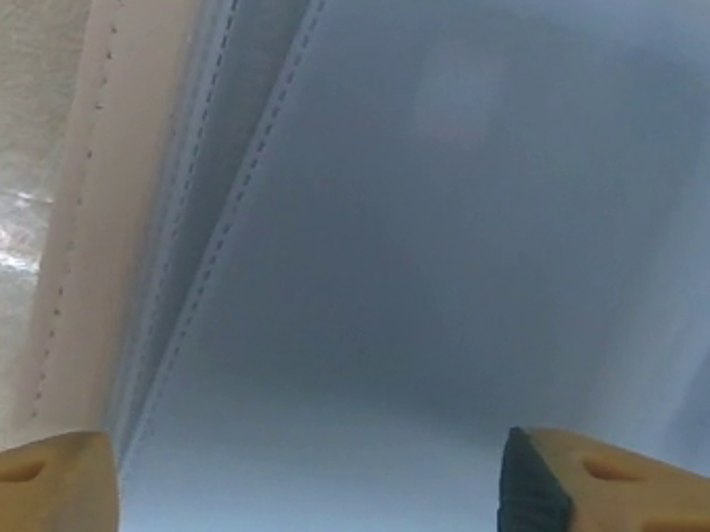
In your own frame, how far and which ways do you need to move to touch the opened card holder near <92, 92>? -> 0.027 m to the left; 0.036 m up; 0.025 m forward
